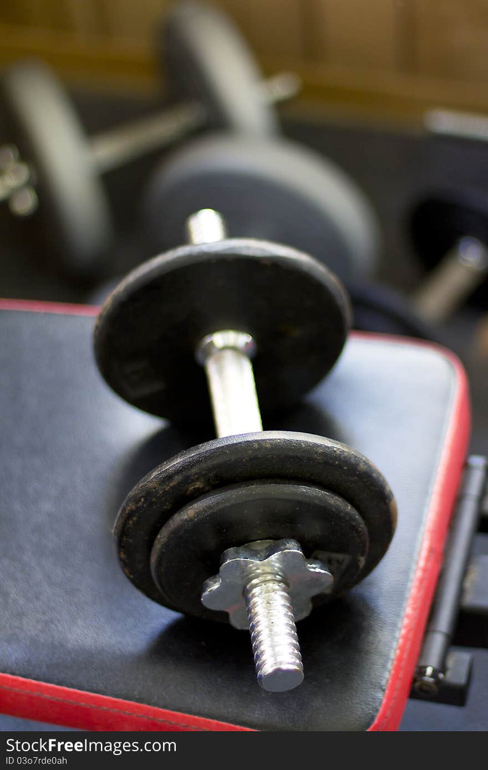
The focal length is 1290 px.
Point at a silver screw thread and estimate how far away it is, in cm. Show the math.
Pixel: (273, 633)
Edge pixels: (264, 574), (282, 690)
Size in the image = √((282 − 264)² + (690 − 574)²) = 117 px
Actual size ≈ 6.3 cm
Depth = focal length × actual size ÷ size in the image = 1290 × 6.3 ÷ 117 = 69.5 cm
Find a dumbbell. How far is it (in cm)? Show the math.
Pixel: (248, 475)
Edge pixels: (202, 213), (283, 687)
Size in the image = √((283 − 202)² + (687 − 213)²) = 481 px
Actual size ≈ 27.9 cm
Depth = focal length × actual size ÷ size in the image = 1290 × 27.9 ÷ 481 = 74.8 cm
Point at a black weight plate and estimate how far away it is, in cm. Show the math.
Pixel: (250, 468)
Edge pixels: (121, 507), (377, 470)
Size in the image = √((377 − 121)² + (507 − 470)²) = 259 px
Actual size ≈ 14.3 cm
Depth = focal length × actual size ÷ size in the image = 1290 × 14.3 ÷ 259 = 71.2 cm
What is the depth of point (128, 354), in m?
0.838
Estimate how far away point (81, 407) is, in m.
0.946
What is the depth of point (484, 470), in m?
0.937
